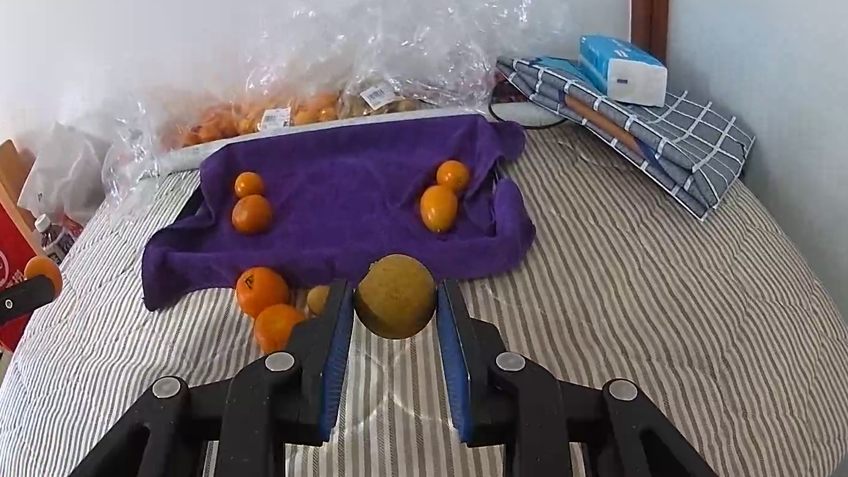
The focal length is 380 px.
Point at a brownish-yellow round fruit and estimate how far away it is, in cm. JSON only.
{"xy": [395, 297], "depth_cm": 10.8}
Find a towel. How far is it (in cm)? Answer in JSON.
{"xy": [351, 182], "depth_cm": 40.0}
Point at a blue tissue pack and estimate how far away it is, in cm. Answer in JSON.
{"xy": [623, 76], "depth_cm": 38.5}
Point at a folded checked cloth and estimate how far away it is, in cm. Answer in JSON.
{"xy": [663, 140], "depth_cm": 29.4}
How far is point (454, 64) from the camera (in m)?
0.454
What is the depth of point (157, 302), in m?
0.293
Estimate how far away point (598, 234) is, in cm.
29.4
